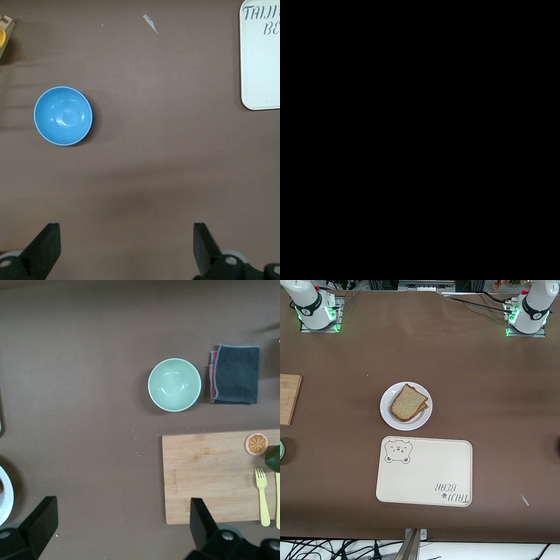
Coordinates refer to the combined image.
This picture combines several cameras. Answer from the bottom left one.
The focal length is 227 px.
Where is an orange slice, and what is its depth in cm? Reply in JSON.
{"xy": [256, 444], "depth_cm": 55.8}
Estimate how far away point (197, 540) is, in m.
0.13
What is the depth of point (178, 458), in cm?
57.2
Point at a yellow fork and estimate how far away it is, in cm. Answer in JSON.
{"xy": [262, 495], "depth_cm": 57.3}
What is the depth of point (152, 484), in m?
0.60
